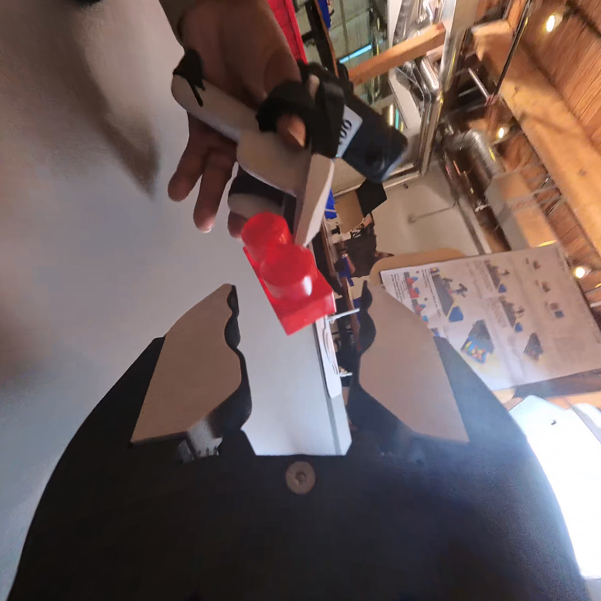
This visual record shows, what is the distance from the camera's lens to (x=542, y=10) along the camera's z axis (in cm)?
276.5

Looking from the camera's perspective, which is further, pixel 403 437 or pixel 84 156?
pixel 84 156

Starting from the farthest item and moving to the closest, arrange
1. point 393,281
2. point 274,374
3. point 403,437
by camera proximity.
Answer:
point 393,281 > point 274,374 > point 403,437

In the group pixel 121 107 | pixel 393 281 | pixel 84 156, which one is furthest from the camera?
pixel 393 281

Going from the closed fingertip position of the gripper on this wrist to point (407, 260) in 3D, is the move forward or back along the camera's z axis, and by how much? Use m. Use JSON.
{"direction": "forward", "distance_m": 0.434}

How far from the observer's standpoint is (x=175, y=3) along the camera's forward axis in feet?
0.546

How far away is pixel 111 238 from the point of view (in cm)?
13.9

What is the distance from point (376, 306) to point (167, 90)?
275 millimetres

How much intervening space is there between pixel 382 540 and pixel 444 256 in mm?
642

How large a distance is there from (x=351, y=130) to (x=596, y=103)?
13.477 ft

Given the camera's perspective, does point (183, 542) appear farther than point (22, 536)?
No

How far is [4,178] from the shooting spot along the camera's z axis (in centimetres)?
10.0

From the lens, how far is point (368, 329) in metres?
0.096

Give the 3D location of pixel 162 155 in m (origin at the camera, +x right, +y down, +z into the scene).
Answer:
(-0.109, -0.115, 0.199)

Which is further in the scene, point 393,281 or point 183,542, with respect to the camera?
point 393,281

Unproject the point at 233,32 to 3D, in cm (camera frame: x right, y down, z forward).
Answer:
(-4.3, -17.5, 16.4)

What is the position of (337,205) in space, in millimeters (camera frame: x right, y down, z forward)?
(345, -873, 2325)

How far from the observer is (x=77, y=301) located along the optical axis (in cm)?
11.4

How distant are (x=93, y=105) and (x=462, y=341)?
62.8cm

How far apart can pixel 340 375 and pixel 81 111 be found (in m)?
0.596

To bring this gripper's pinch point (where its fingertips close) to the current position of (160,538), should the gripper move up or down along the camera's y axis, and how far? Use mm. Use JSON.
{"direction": "down", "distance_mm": 48}

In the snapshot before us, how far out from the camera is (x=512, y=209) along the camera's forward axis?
3.039m

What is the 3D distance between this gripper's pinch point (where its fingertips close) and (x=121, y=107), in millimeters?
174

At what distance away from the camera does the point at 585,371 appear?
1.699 feet

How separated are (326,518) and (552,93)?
4722 millimetres

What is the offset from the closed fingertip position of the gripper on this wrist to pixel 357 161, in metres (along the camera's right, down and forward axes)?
(0.055, -0.124, 0.096)

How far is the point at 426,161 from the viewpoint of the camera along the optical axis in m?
4.682
